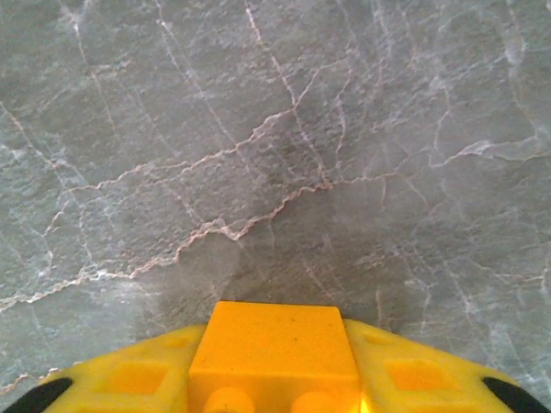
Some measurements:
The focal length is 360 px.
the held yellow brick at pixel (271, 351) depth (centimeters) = 7.3
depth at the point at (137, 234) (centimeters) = 9.1
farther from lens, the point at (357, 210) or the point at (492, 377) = point at (357, 210)
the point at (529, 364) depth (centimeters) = 9.2
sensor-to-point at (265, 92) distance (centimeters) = 8.3
